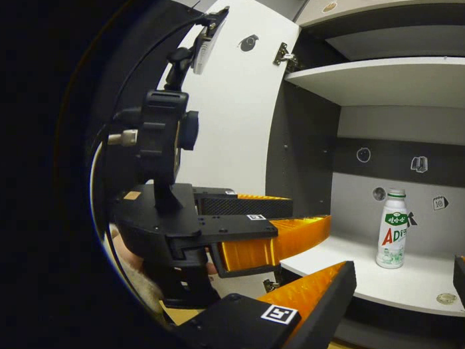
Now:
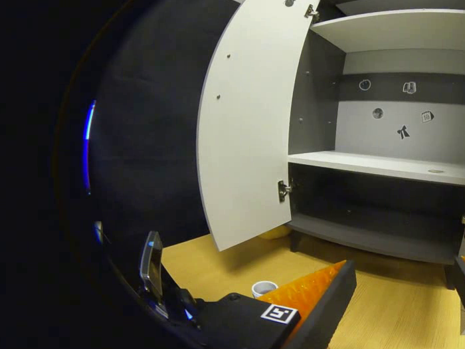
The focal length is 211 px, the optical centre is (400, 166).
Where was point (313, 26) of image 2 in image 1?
[288, 76]
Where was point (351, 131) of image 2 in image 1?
[347, 213]
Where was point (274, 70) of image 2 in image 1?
[234, 154]
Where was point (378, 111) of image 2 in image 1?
[379, 191]
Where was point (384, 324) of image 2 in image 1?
out of view
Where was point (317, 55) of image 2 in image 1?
[299, 115]
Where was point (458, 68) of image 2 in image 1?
out of view
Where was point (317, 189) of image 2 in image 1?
hidden
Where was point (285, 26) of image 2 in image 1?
[245, 85]
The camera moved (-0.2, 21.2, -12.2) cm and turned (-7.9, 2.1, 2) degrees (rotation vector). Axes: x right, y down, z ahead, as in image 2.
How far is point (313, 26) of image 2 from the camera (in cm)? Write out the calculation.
In image 1: (288, 76)
Lens distortion: too large to triangulate
Depth by eye ≈ 45.3 cm
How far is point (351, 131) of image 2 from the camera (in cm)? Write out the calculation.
In image 1: (347, 213)
Lens distortion: too large to triangulate
Depth by eye ≈ 73.2 cm
